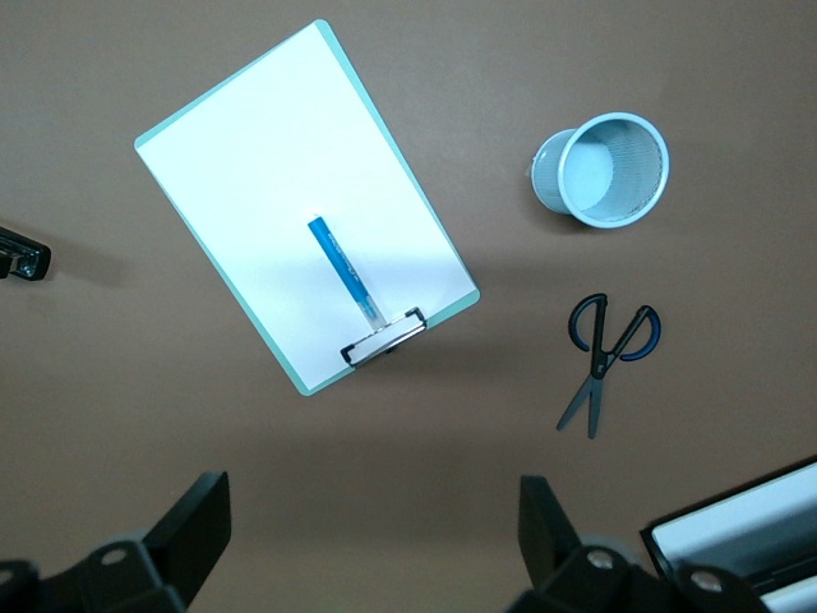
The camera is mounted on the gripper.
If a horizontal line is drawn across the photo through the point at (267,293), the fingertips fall below it.
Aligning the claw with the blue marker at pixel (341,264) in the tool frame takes 2.2 inches to the left and 2.5 inches up.
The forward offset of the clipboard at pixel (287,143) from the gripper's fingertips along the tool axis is 13.3 inches.
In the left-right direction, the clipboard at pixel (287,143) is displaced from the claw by 4.2 inches to the left.
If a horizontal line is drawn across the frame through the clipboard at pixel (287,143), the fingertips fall below it.
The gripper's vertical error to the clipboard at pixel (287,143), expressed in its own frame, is 7.2 inches up.
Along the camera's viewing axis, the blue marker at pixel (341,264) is 19.3 inches out.
